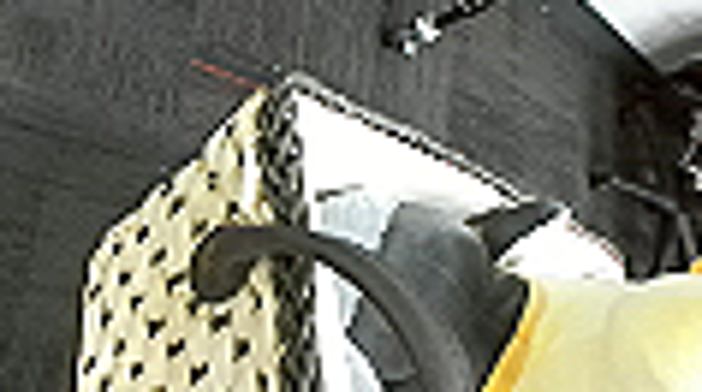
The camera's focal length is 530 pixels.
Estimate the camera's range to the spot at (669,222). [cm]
About 177 cm.
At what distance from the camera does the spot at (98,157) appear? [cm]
About 71 cm from the camera.
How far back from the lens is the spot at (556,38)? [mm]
Roughly 1720 mm.
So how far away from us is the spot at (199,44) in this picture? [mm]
The depth is 853 mm.
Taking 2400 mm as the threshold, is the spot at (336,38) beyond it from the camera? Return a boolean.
False
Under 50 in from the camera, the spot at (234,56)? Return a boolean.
True
